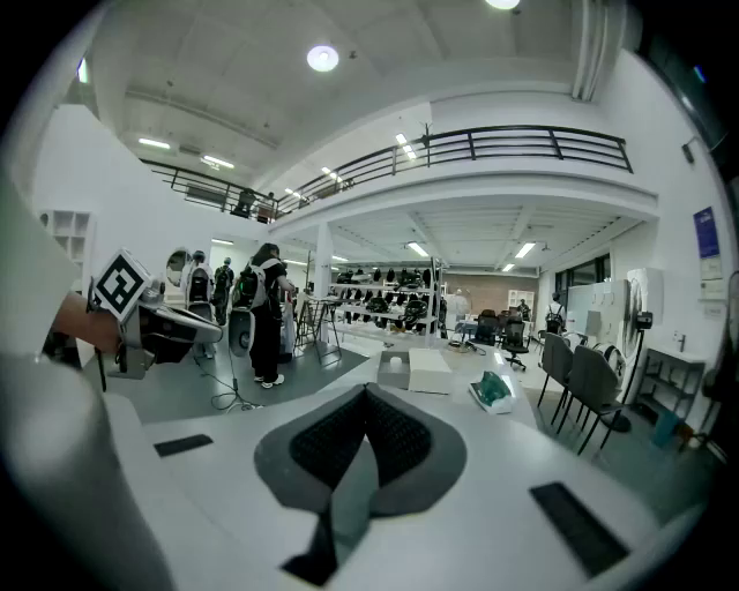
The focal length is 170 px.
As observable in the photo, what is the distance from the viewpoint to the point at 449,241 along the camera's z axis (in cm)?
405.8

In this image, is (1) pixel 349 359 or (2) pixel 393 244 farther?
(2) pixel 393 244

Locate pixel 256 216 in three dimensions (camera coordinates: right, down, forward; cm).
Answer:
(-329.3, -246.9, 436.8)

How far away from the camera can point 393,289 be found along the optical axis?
2.453 m

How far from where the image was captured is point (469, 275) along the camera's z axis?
209.24 inches

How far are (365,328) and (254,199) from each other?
462.2 centimetres

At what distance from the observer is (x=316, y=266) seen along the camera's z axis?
3.141 metres

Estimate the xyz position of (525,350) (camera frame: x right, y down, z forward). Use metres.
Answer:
(3.166, 1.015, 2.744)

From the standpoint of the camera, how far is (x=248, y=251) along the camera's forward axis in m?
4.571

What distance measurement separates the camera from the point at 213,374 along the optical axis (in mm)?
1541

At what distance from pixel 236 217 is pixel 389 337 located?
4763 millimetres

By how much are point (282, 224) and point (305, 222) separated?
3.020ft

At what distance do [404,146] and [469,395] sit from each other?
11.274 feet

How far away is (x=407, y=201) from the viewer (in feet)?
7.361

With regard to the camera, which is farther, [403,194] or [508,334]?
[508,334]

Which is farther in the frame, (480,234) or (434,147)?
(480,234)

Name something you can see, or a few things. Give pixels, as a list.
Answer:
- box (397, 371)

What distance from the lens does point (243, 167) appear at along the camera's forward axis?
4503mm
